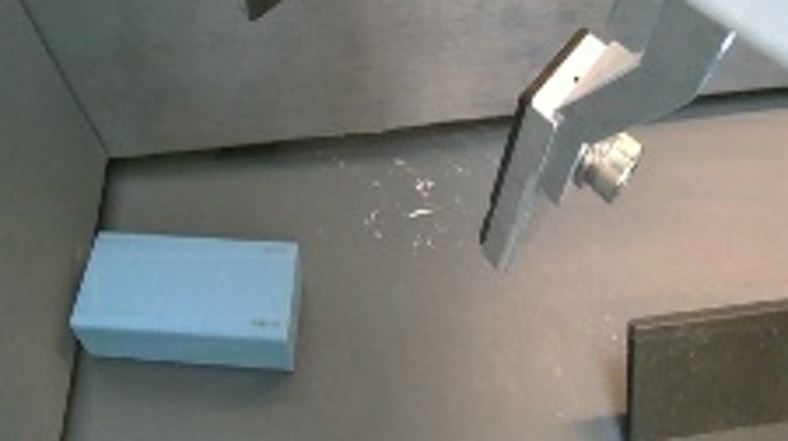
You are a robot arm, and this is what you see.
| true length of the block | 10 cm. |
